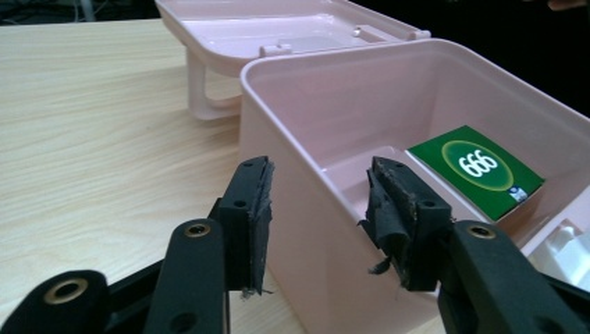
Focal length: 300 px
Tell me the distance between the card at <476, 170> and the point at <292, 253>. Give it in mm. No need to be exact. Digits only. Answer: 151
Estimate how far from the lens the card at <476, 170> is. Give it in mm. No need to be exact. Digits only. Answer: 222
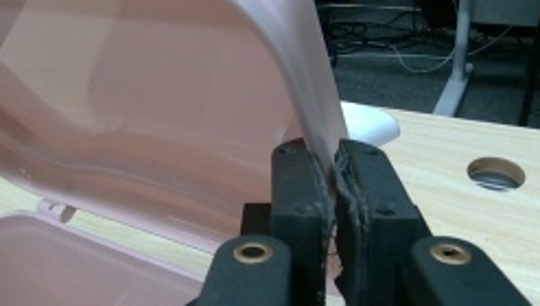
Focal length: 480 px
Tell me the distance between the lid at <149, 51> and the point at <482, 263>. Give it in mm. No need to be exact. Digits only. Answer: 128
Estimate how far from the lens the point at <151, 149> is. Give it in mm. No need to be exact. Digits only. Answer: 203
